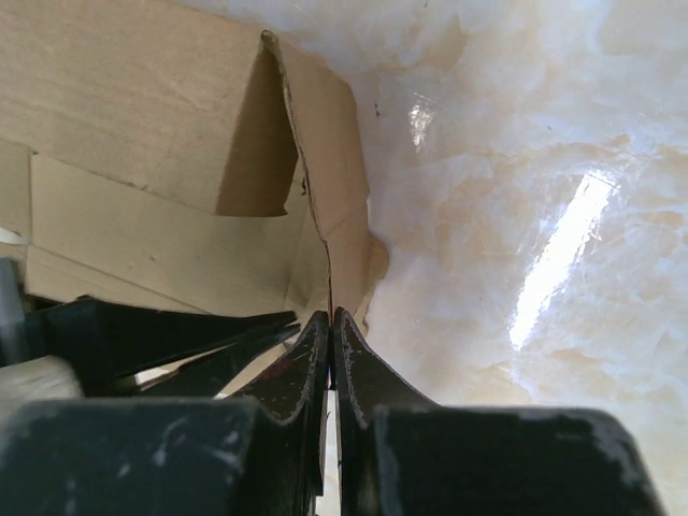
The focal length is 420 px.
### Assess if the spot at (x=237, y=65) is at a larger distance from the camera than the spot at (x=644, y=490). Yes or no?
yes

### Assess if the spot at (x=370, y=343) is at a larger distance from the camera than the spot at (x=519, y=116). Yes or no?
yes

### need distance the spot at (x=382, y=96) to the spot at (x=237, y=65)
9.3 cm

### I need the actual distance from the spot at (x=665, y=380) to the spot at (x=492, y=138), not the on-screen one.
13.0 cm

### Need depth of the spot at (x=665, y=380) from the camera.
18.2 cm

